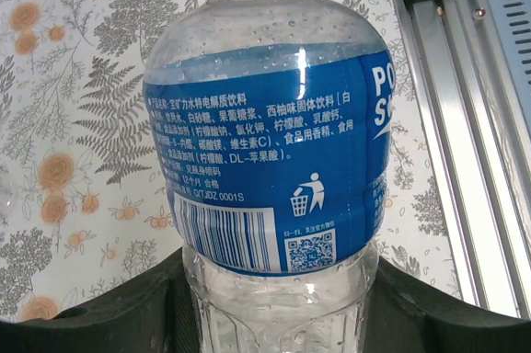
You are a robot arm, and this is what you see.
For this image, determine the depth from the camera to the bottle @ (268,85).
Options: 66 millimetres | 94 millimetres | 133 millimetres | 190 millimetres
66 millimetres
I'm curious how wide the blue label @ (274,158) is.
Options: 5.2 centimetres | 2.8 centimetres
5.2 centimetres
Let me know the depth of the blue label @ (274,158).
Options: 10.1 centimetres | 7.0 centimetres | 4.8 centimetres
7.0 centimetres
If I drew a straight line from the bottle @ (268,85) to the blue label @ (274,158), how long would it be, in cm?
1.3 centimetres.
